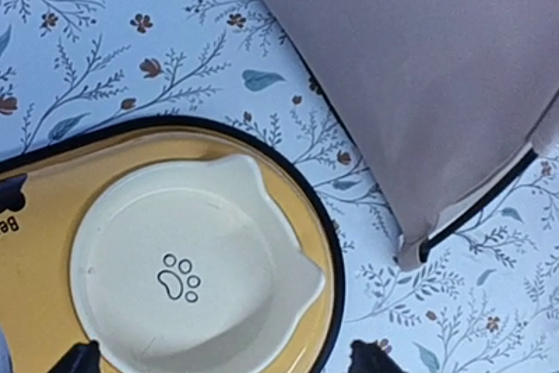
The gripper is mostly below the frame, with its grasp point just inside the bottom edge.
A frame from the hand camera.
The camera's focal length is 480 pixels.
Input: In which direction and by how much should the end effector translate sideways to align with the yellow feeder at (35, 274)? Measure in inches. Count right as positive.
Output: -3.9
Input: What's the left-right separation from the fingertips to the cream dish at (194, 280)? Measure in inches. Use signs: + is right.
Output: -0.7
Input: How far forward, along the gripper's axis, is the yellow feeder at (35, 274) from the tips of the jaws? Measure in inches.
Output: 4.3
Input: If the hand keeps moving straight where it points, how far until the fingertips are level with the cream dish at (194, 280)? Measure in inches.
Output: 5.5
